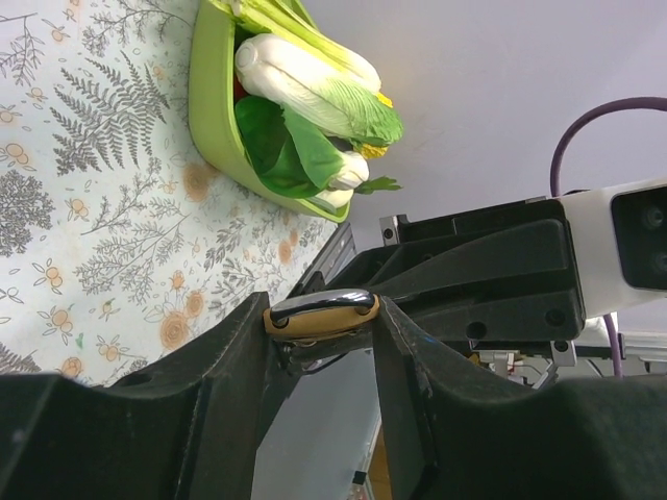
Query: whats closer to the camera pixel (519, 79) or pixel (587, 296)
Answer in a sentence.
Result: For pixel (519, 79) versus pixel (587, 296), closer to the camera is pixel (587, 296).
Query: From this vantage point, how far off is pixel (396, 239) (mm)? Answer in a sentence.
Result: Measured from the camera, pixel (396, 239) is 231 millimeters away.
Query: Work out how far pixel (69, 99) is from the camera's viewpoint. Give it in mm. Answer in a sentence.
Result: Along the camera's viewing axis, pixel (69, 99) is 340 millimeters out.
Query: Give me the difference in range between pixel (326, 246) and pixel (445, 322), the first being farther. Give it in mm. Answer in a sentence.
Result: The depth of pixel (326, 246) minus the depth of pixel (445, 322) comes out to 646 millimeters.
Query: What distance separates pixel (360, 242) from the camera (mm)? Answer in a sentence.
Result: The image puts pixel (360, 242) at a depth of 948 millimeters.
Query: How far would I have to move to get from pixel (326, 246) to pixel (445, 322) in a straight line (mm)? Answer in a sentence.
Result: The vector from pixel (326, 246) to pixel (445, 322) has a length of 650 millimeters.
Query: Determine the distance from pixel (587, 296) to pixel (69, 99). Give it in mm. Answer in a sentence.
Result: Between pixel (587, 296) and pixel (69, 99), the distance is 398 millimeters.
